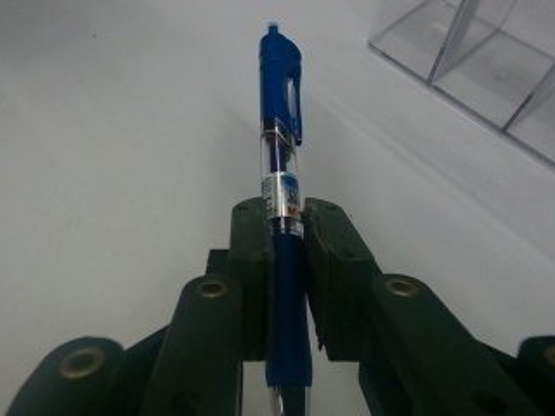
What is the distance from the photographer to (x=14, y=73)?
0.212 m

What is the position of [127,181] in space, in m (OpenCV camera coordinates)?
(-0.072, -0.013, 0.175)

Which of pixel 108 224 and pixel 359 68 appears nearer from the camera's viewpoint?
pixel 108 224

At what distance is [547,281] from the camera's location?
14.9cm

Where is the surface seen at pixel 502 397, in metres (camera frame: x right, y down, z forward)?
(0.028, 0.024, 0.049)

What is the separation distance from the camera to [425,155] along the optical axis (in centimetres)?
17.6

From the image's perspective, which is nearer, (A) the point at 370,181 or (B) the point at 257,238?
(B) the point at 257,238

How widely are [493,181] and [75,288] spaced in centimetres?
18.5

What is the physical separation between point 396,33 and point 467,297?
142 mm

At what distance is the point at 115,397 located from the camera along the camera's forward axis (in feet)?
0.165

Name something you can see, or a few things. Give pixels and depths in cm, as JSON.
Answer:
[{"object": "blue pen", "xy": [281, 130], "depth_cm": 10.5}]

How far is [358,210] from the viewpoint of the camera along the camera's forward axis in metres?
0.165

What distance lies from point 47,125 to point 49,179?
0.035 meters

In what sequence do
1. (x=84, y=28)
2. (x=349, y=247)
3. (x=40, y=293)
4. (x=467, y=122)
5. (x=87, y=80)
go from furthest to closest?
(x=84, y=28) → (x=87, y=80) → (x=467, y=122) → (x=40, y=293) → (x=349, y=247)

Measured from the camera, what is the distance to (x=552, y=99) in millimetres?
184

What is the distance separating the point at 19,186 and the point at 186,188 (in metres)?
0.085

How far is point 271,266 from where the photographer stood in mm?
76

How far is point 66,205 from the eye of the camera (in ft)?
0.560
